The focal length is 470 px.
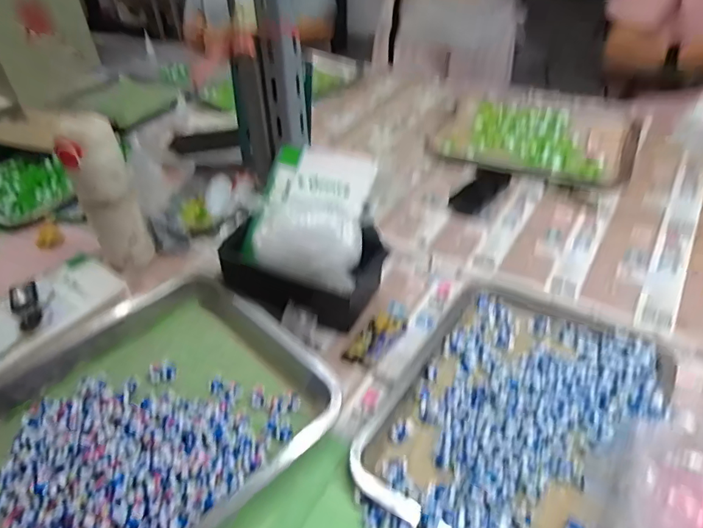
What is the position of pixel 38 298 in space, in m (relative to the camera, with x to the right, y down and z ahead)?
(-0.420, 0.046, 0.563)

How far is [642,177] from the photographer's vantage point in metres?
0.814

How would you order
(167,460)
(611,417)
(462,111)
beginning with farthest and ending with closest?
(462,111), (611,417), (167,460)

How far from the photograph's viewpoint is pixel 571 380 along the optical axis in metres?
0.491

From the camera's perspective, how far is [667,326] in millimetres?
573

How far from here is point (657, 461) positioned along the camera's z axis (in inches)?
15.29

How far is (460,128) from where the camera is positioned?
943 mm

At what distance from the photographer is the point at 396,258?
66.2cm

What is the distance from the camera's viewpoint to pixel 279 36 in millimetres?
560

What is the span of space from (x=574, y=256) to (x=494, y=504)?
39.5 cm

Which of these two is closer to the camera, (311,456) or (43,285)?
(311,456)

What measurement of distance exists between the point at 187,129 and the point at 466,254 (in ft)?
2.002

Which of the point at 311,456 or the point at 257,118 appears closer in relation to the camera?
the point at 311,456

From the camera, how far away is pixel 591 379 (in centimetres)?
49.4

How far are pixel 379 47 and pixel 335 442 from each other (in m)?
1.244

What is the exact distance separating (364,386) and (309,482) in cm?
12.3

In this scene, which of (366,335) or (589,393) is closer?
(589,393)

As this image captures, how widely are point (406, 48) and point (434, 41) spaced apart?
0.069 metres

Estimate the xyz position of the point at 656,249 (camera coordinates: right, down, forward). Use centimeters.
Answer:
(39.0, -1.5, 68.6)

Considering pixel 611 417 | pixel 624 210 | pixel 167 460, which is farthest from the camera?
pixel 624 210

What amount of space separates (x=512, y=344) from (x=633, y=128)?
0.595 meters

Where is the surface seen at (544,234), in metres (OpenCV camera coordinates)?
(0.263, -0.038, 0.711)

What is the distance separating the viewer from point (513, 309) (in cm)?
57.3
